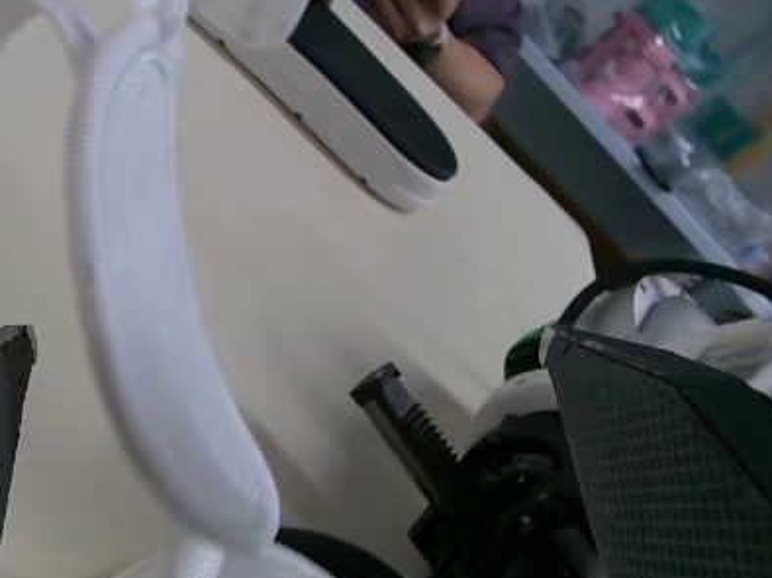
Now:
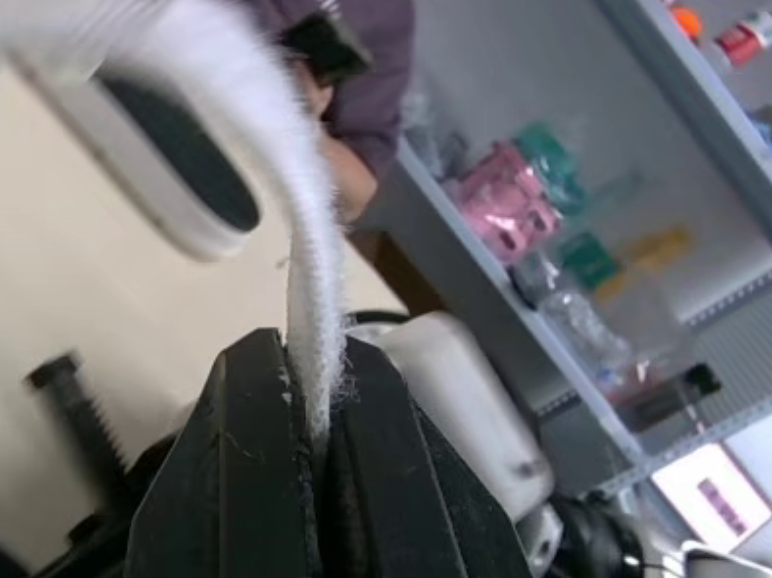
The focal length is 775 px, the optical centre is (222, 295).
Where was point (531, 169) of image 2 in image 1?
[661, 39]
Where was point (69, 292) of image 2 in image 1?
[314, 273]
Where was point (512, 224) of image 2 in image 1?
[640, 101]
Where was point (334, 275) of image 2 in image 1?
moved
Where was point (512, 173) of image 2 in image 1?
[639, 45]
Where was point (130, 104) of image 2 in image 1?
[323, 60]
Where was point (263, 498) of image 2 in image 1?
on the gripper
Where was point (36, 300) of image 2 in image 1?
[293, 288]
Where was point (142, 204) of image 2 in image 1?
[343, 162]
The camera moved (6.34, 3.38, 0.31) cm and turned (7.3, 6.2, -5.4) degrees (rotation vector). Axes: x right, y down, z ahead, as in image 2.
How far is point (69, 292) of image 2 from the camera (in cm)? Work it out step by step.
Same point in image 1: (314, 273)
Lens distortion: small
Corrected for the turn = (314, 273) rotated by (-7.3, -6.2, 5.4) degrees = (227, 377)
Shift in x = 227 - 69 = 158 px
Pixels from centre = 227 - 222 = 5 px
Depth = (focal length * move right - pixels from centre * move ahead) / shift = (775 * 6.34 - 5 * 0.31) / 158 = (4913.5 - 1.55) / 158 = 4911.95 / 158 = 31.1 cm
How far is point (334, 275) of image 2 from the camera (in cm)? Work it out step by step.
Same point in image 1: it moved, so can't triangulate
Depth ≈ 7.5 cm
